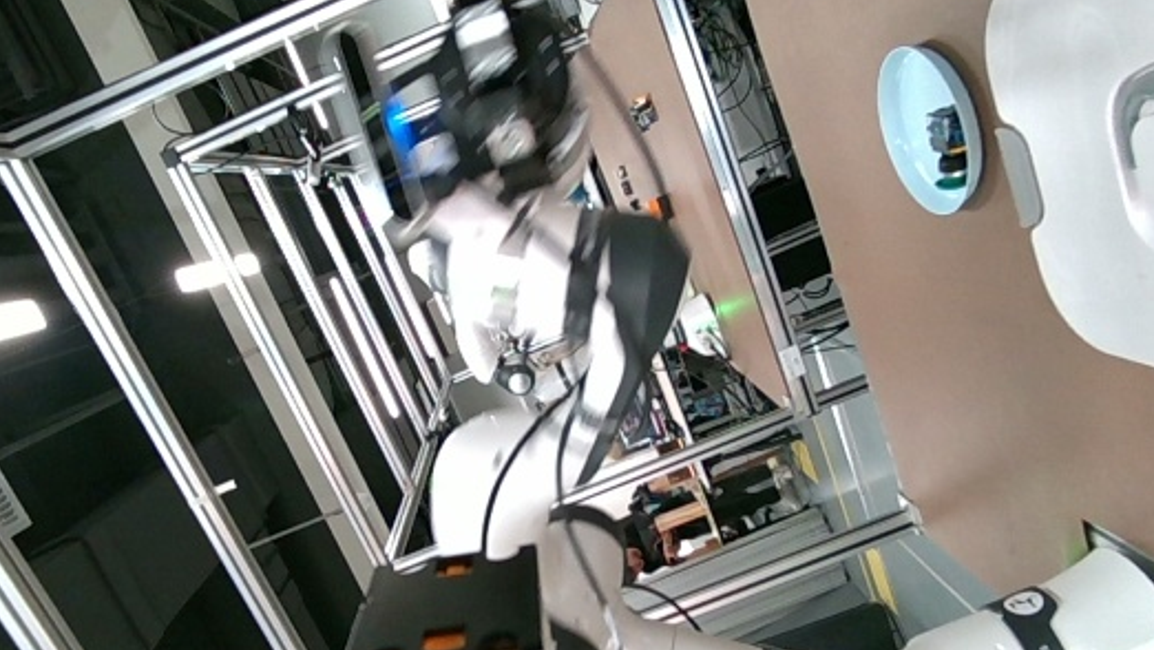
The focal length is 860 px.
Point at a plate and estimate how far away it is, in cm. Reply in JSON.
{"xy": [929, 124], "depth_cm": 88.5}
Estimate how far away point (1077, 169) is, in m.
0.472
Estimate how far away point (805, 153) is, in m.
1.363
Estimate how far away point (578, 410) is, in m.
0.550
